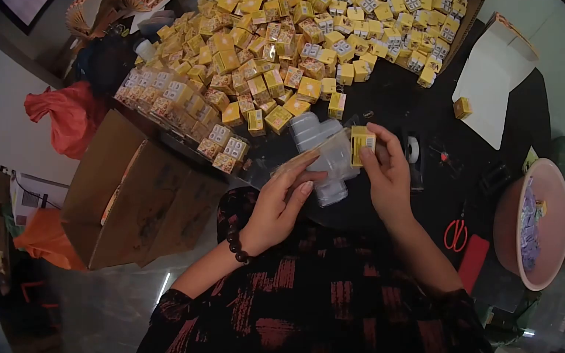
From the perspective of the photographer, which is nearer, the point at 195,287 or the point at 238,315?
the point at 238,315

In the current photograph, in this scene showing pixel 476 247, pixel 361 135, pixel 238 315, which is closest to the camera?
pixel 238 315

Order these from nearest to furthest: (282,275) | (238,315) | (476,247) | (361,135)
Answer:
1. (238,315)
2. (282,275)
3. (361,135)
4. (476,247)

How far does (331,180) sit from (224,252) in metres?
0.268

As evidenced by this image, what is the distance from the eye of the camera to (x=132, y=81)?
1.368ft

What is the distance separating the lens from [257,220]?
11.65 inches

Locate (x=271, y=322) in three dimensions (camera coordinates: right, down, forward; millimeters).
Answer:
(-15, 166, 220)

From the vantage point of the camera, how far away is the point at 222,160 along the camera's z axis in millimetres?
491

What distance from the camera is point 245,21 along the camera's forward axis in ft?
1.489

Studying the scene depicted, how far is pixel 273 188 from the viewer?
0.287 m

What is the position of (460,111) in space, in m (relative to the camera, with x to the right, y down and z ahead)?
(0.469, -0.172, 0.445)

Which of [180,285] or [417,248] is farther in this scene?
[180,285]

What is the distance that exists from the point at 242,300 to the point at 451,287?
0.315 m

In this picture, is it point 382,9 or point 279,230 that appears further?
point 382,9

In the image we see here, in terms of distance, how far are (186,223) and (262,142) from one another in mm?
587

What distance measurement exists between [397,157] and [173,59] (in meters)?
0.619

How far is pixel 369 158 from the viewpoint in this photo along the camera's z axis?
0.292m

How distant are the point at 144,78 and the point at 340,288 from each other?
21.71 inches

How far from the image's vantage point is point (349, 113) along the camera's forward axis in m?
0.526

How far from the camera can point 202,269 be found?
0.318 metres

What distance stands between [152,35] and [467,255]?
129.2 cm

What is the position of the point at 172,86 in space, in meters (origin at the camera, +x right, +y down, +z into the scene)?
(-0.220, -0.175, 0.386)

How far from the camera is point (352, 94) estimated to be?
533 mm
